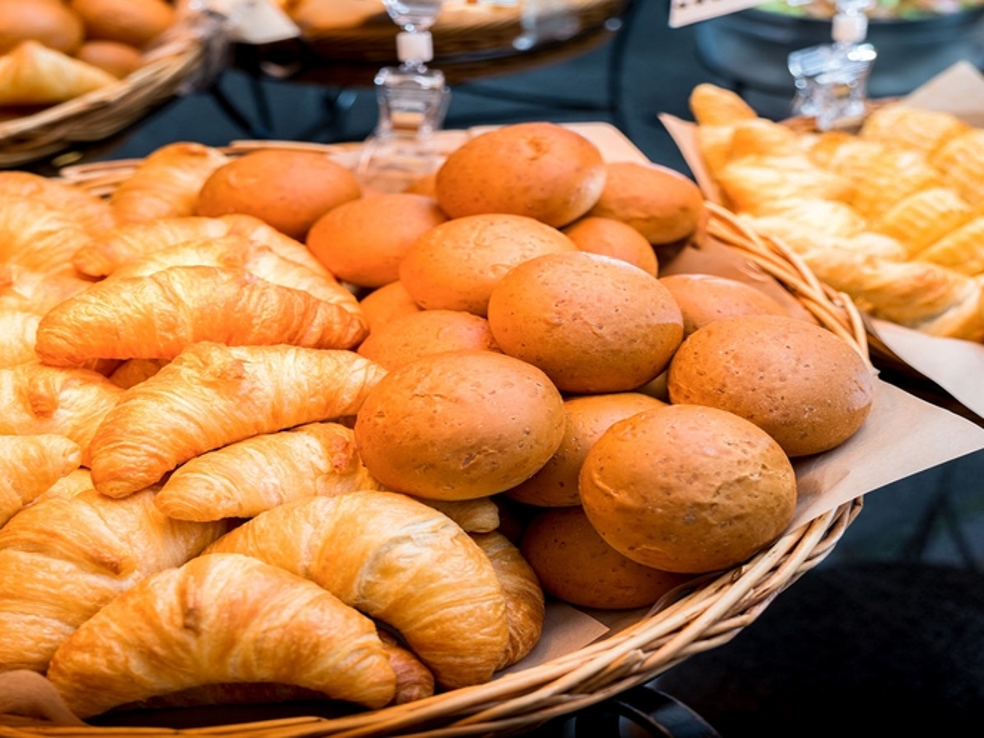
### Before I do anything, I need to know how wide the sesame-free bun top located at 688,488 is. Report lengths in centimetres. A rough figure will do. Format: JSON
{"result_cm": 9}

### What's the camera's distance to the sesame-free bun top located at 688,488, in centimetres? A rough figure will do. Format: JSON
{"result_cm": 56}

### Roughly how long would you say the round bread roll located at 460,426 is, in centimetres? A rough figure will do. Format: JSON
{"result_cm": 9}

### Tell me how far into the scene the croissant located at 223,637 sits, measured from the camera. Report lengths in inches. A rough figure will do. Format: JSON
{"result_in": 20}

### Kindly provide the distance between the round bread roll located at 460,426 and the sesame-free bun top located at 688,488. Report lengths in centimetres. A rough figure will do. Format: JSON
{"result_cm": 9}

